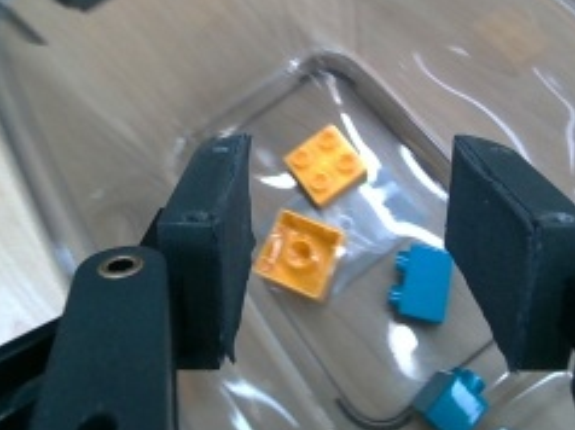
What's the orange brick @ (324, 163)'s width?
32 millimetres
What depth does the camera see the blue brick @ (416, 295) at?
227 millimetres
